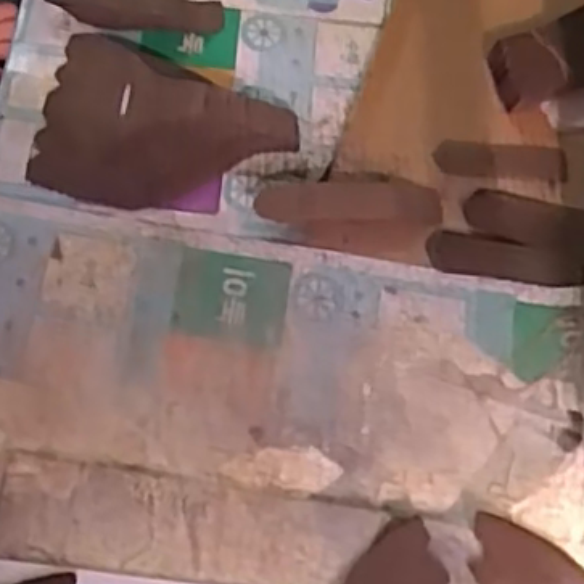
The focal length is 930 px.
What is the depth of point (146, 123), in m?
0.730
